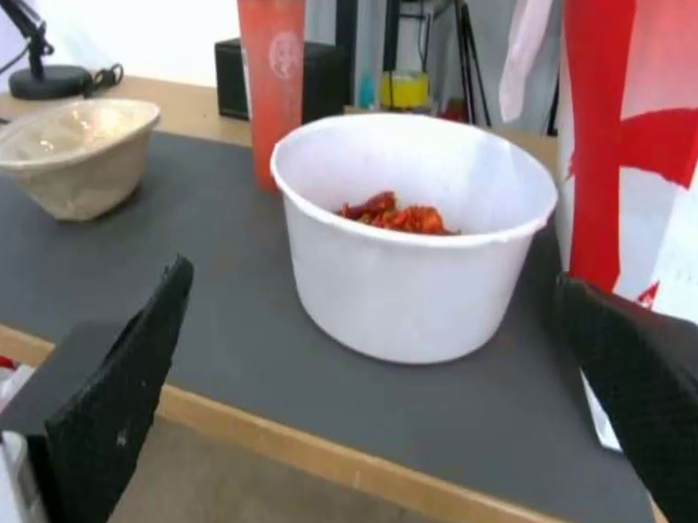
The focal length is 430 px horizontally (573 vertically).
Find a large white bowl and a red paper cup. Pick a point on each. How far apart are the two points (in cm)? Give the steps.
Large white bowl: at (398, 295), depth ≈ 30.1 cm
Red paper cup: at (270, 19), depth ≈ 46.7 cm
Difference across the image ≈ 25.2 cm
Depth difference = 46.7 − 30.1 = 16.6 cm
Total distance = √(difference across the image² + depth difference²) = √(25.2² + 16.6²) = 30.2 cm
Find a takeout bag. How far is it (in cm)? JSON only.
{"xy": [662, 124], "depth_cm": 23.2}
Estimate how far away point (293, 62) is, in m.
0.50
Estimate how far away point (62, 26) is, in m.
1.02
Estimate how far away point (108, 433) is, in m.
0.08
